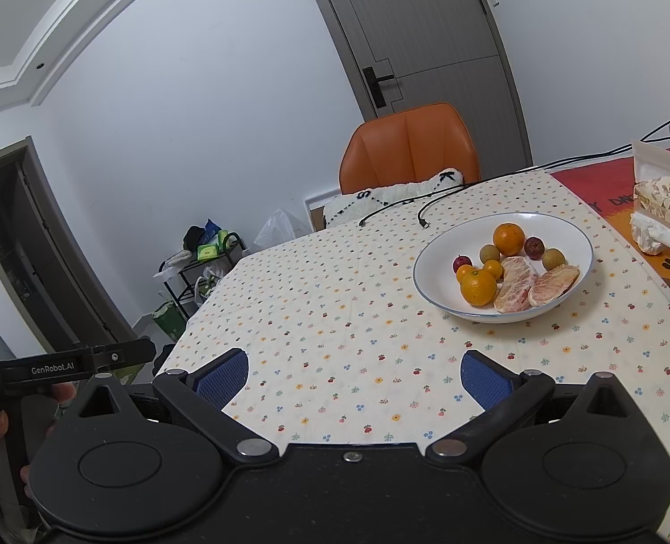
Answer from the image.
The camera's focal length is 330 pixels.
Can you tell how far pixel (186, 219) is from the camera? 213.7 centimetres from the camera.
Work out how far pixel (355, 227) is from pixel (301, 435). They're about 46.7 centimetres apart.
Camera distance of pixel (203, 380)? Estimated at 9.8 centimetres.
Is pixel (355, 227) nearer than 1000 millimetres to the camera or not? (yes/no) yes
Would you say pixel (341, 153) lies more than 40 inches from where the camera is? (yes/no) yes
